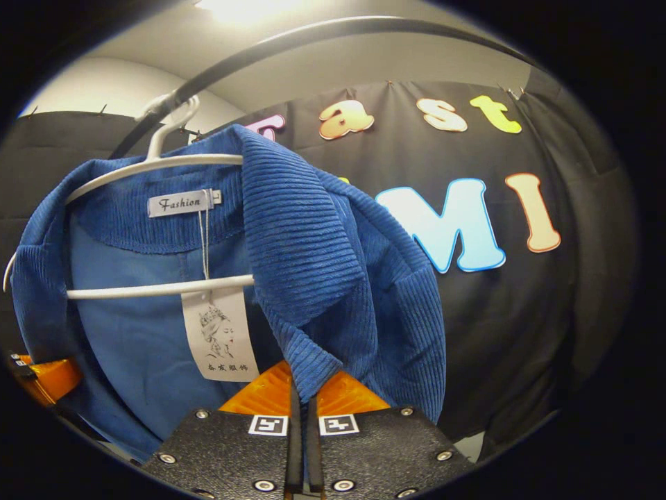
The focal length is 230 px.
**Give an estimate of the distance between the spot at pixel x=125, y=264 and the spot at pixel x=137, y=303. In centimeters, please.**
My estimate is 3 centimeters.

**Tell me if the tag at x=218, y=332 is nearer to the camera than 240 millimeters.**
Yes.

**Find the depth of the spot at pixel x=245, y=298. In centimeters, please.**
The spot at pixel x=245, y=298 sits about 13 centimeters away.

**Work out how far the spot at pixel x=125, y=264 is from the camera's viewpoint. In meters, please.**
Approximately 0.10 meters.

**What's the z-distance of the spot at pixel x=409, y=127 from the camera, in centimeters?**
It's roughly 66 centimeters from the lens.

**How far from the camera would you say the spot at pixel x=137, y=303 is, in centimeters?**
Depth: 11 centimeters.

